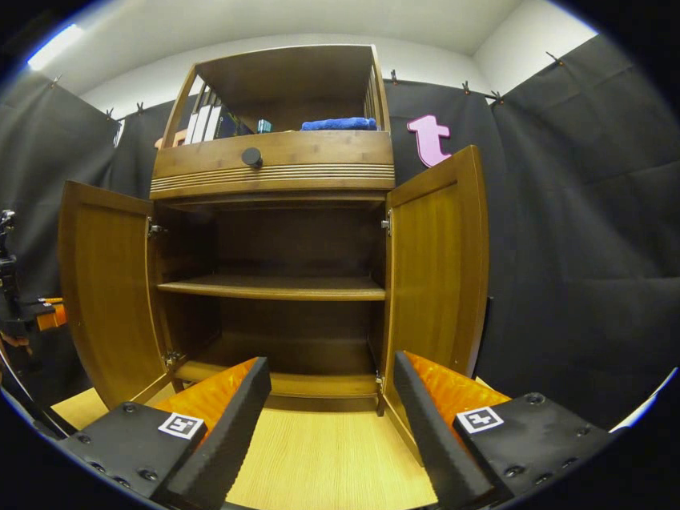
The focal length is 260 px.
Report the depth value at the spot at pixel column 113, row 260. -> It's 0.353 m away.
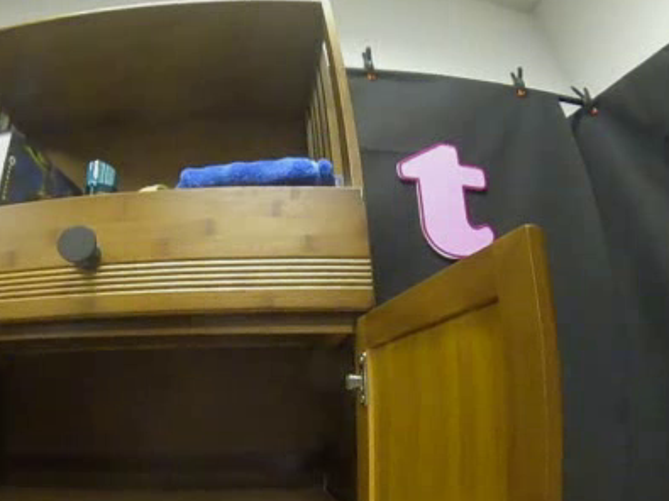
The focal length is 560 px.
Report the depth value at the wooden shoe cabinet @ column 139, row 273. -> It's 0.505 m away.
